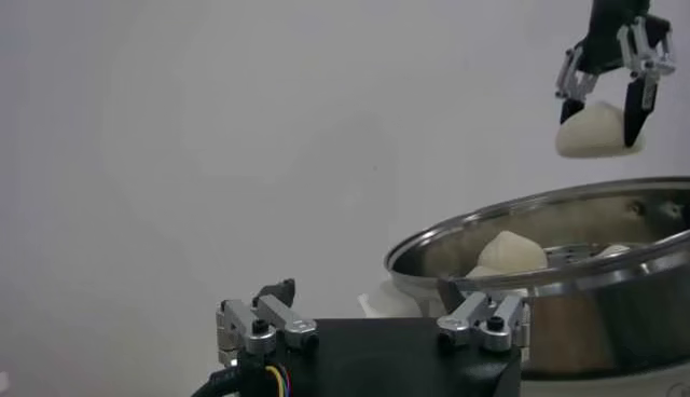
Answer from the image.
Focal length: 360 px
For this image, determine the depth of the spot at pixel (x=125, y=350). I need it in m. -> 0.637 m or so.
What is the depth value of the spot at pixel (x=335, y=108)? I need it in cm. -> Close to 65.0 cm.
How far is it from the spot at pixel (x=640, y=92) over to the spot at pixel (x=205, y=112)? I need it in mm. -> Somewhere around 613 mm.
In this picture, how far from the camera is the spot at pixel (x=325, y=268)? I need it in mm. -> The spot at pixel (x=325, y=268) sits about 660 mm away.
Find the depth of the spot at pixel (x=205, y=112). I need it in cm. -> Roughly 63.2 cm from the viewpoint.
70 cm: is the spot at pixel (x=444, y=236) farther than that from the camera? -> no
